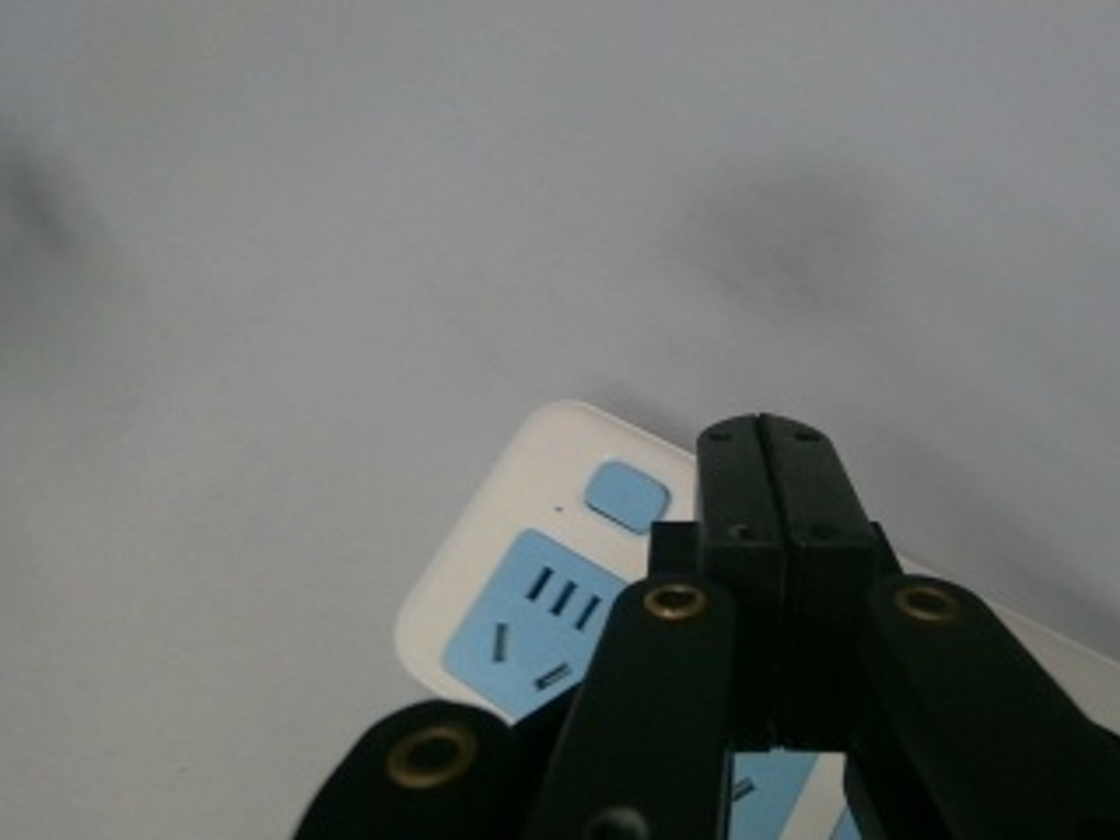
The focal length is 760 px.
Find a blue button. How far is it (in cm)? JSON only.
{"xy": [624, 491], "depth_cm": 16.6}
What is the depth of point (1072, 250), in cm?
20.1
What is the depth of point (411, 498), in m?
0.210
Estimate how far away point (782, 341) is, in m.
0.207
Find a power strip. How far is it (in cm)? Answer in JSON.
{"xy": [540, 554], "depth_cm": 16.5}
